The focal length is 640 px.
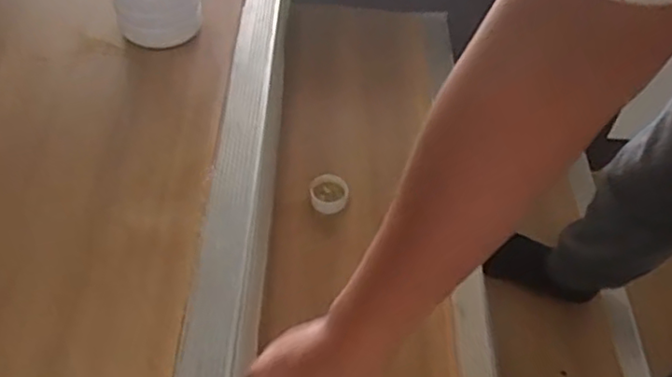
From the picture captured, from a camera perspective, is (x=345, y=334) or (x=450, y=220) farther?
(x=345, y=334)

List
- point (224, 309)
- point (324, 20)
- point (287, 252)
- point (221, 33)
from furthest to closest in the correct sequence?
point (324, 20) → point (287, 252) → point (221, 33) → point (224, 309)

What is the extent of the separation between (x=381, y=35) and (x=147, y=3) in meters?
0.489

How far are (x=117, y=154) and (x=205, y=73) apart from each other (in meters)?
0.133

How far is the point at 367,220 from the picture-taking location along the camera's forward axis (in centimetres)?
83.6

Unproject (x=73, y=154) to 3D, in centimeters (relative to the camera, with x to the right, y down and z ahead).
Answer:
(-24.9, -3.2, 61.0)

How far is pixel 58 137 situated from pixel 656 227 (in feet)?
1.950

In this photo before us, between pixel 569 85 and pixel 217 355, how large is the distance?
335 millimetres

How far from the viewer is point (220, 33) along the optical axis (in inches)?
28.15

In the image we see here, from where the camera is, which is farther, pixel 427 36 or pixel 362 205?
pixel 427 36

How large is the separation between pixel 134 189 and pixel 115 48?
0.684ft

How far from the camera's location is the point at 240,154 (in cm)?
63.4

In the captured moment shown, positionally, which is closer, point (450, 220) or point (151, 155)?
point (450, 220)

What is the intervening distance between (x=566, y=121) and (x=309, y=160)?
65.5 centimetres

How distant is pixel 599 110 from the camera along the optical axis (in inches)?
12.67

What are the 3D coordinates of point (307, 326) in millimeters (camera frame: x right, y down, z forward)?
(-19, 93, 436)

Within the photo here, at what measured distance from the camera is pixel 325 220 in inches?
32.64

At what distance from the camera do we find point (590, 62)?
31.1 centimetres

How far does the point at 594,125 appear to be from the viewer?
1.071 feet

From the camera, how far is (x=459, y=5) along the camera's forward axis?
109.7 centimetres

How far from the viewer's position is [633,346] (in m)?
0.936

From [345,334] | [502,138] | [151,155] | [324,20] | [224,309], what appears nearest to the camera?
[502,138]

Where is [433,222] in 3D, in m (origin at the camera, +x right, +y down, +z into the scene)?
(0.054, 0.019, 0.355)
